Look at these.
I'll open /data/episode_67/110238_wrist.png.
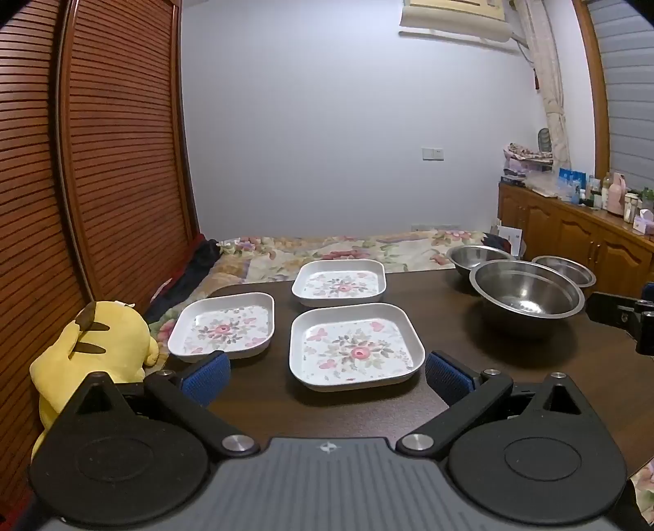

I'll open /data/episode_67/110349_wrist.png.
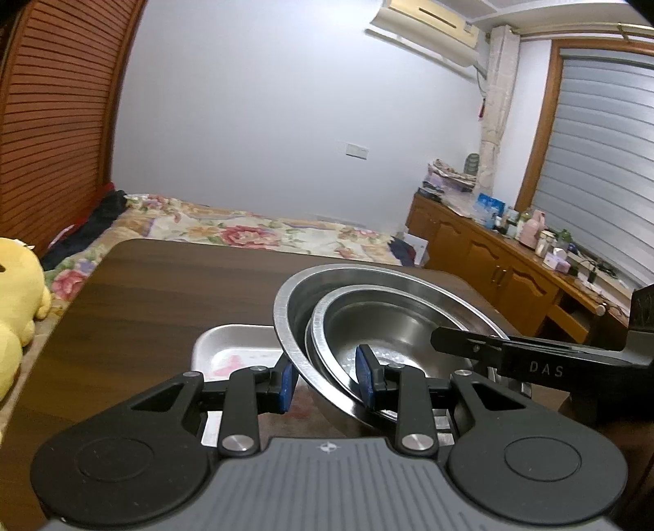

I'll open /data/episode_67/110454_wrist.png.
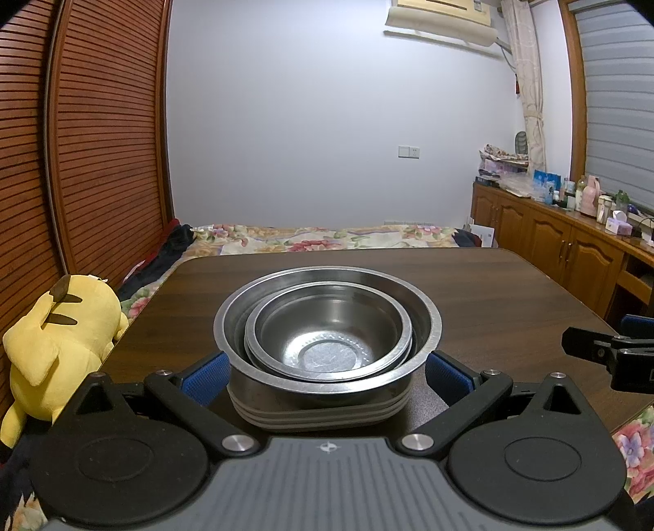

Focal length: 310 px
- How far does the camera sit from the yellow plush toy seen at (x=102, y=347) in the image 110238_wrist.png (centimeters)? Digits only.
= 55.1
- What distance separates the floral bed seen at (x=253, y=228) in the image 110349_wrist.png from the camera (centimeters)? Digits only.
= 135.2
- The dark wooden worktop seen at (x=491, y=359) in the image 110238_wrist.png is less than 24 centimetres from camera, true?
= no
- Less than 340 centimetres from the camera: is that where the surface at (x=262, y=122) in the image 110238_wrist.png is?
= yes
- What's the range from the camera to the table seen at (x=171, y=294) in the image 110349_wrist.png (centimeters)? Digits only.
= 33.8
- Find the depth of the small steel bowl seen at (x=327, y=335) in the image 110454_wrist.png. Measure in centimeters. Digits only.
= 28.7
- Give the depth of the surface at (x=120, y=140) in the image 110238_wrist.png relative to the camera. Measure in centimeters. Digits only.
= 76.2
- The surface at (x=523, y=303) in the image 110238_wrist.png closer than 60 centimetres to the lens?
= yes
